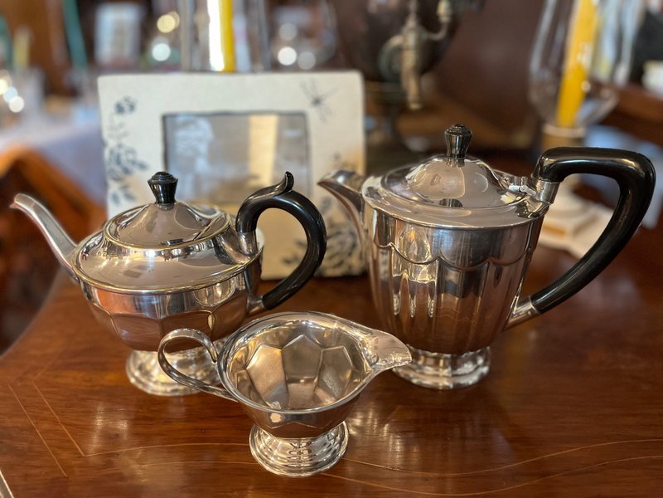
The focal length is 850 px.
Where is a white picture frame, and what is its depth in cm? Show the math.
Position in the image: (240, 101)
Edges: (101, 111), (362, 171)
Size in pixels = √((362 − 101)² + (171 − 111)²) = 268 px
Actual size ≈ 25.0 cm
Depth = focal length × actual size ÷ size in pixels = 850 × 25.0 ÷ 268 = 79.3 cm
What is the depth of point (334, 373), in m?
0.61
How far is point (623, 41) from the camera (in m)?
0.94
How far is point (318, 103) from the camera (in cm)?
80.2
